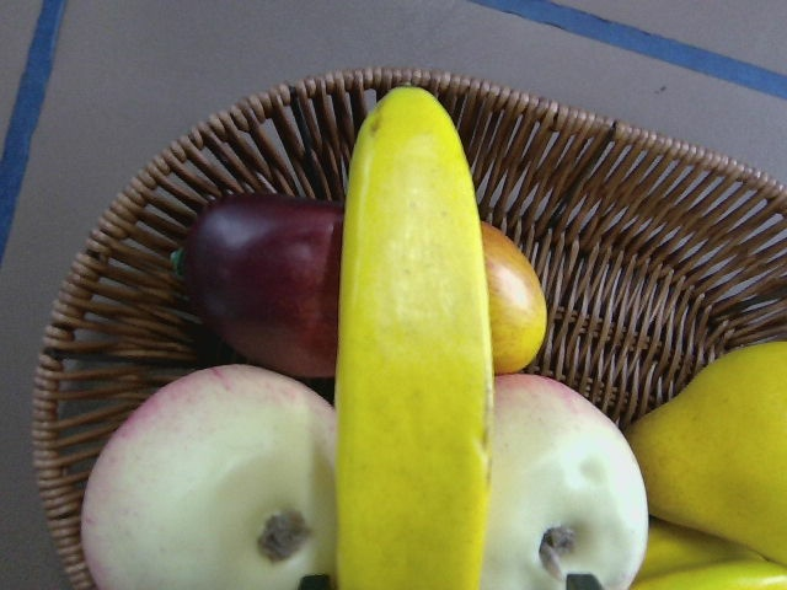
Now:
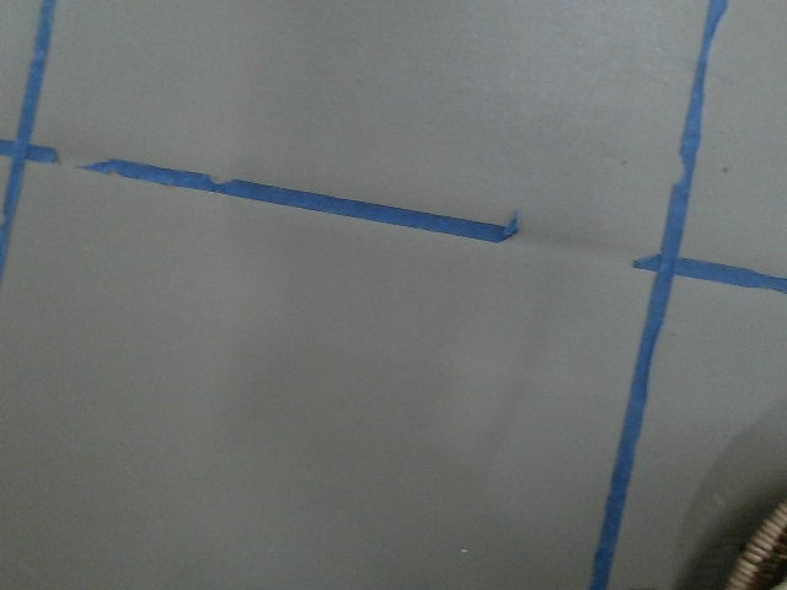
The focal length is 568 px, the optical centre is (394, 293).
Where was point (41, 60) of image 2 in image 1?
out of view
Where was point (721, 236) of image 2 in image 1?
out of view
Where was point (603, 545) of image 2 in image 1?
out of view
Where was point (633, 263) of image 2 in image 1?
out of view
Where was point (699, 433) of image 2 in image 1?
[119, 119]
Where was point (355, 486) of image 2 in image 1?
out of view
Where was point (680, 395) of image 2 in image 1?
[95, 62]
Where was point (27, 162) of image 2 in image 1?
out of view
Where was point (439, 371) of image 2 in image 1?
out of view
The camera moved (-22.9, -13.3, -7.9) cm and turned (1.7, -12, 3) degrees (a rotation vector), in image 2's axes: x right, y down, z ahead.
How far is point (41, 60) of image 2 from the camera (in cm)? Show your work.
Same point in image 1: out of view, so can't triangulate
Depth by eye ≈ 35.4 cm
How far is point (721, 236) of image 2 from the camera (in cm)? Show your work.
Same point in image 1: out of view, so can't triangulate
Depth by eye ≈ 31.5 cm
